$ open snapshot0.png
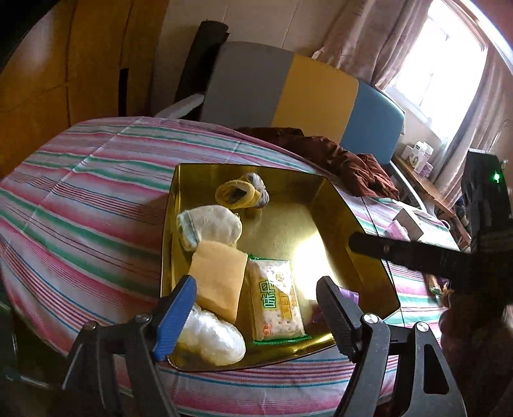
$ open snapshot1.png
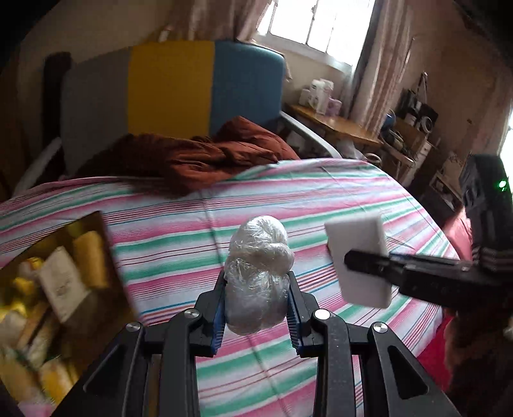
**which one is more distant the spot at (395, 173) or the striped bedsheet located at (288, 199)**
the spot at (395, 173)

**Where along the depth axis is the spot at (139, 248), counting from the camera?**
24.5 centimeters

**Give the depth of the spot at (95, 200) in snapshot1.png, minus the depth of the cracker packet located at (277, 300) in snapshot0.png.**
9.0 centimeters

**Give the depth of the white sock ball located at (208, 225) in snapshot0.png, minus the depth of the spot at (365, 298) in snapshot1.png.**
6.8 centimeters

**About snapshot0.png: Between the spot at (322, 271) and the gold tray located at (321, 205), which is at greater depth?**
the gold tray located at (321, 205)

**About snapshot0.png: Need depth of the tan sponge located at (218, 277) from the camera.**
18.5 centimeters

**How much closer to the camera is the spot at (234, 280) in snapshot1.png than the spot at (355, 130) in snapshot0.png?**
78.6 centimeters

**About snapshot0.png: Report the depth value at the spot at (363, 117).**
83.6 centimeters

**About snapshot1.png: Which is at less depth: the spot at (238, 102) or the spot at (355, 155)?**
the spot at (238, 102)

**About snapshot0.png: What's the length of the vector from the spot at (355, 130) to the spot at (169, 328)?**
113.9 centimeters

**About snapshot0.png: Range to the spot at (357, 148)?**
93.5 centimeters

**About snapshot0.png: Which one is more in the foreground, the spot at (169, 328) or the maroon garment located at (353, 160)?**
the spot at (169, 328)

